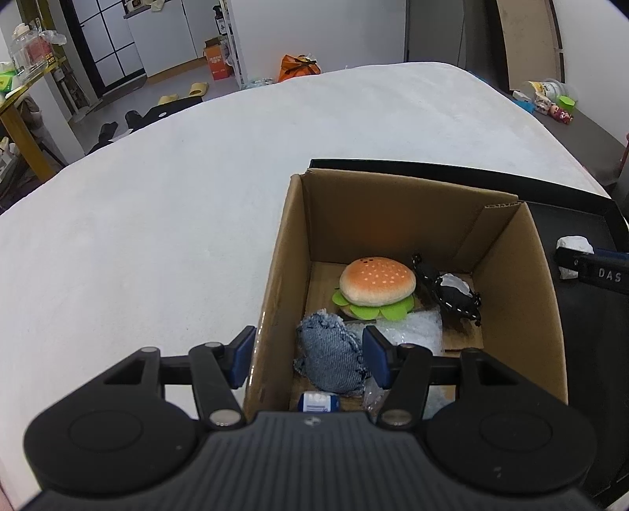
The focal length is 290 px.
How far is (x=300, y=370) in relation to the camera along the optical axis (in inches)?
6.71

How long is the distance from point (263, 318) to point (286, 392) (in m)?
0.07

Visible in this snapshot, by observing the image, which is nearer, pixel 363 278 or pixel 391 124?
pixel 363 278

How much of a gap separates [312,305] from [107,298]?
216mm

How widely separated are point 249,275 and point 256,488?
0.21 meters

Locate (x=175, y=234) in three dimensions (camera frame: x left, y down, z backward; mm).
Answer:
(143, -28, -284)

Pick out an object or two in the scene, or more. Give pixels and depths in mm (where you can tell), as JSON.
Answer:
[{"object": "cardboard box", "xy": [511, 275], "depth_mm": 151}, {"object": "clear bubble-wrap bag", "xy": [412, 330]}, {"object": "plush hamburger", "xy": [377, 285], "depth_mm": 172}, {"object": "white label", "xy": [318, 402]}, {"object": "black-and-white toy", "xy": [454, 295], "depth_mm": 171}, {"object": "white bed", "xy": [157, 219], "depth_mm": 300}]

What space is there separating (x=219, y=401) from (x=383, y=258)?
0.15 meters

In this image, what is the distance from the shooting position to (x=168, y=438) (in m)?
0.05

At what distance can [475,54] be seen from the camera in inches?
19.13

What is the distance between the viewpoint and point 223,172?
0.33m

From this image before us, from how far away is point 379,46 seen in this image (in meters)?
1.19

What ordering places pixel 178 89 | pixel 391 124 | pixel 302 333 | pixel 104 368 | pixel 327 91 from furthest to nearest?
pixel 178 89 > pixel 327 91 > pixel 391 124 > pixel 104 368 > pixel 302 333

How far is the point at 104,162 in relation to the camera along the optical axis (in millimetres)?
403

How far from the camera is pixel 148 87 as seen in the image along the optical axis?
1.82 meters

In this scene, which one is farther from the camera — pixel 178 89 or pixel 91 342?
pixel 178 89

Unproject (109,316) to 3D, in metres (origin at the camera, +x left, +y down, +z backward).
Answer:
(0.201, 0.055, -0.236)

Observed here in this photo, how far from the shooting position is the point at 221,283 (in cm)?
24.5
